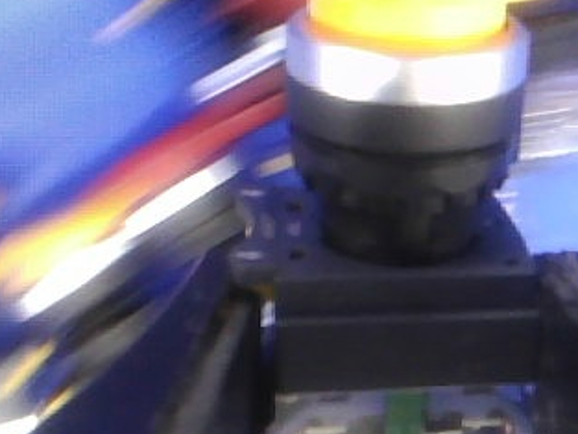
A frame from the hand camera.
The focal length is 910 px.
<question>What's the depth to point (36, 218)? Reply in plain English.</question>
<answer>Depth: 25.0 centimetres.</answer>
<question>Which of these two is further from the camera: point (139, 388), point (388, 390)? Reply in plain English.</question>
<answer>Point (388, 390) is more distant.</answer>
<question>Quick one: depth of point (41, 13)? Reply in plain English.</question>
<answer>About 24.8 centimetres from the camera.</answer>
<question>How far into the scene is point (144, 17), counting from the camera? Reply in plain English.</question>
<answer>Point (144, 17) sits about 24.4 centimetres away.</answer>
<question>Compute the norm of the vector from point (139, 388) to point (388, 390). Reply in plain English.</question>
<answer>3.5 centimetres or so.</answer>
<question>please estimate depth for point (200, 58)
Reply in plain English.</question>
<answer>Close to 24.2 centimetres.</answer>
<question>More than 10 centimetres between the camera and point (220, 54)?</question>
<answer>Yes.</answer>
